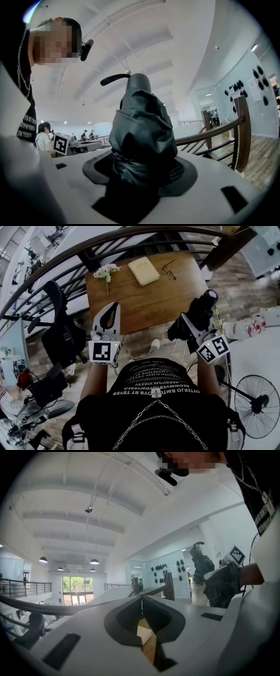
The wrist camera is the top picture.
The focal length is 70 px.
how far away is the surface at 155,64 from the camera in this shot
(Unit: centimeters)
247.3 centimeters
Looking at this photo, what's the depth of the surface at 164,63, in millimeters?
2462 millimeters
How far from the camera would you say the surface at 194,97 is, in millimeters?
2480 millimeters
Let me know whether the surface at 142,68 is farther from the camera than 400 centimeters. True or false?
False
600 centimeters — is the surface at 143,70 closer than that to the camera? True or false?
True
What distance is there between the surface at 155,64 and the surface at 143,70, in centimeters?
64.5 centimeters
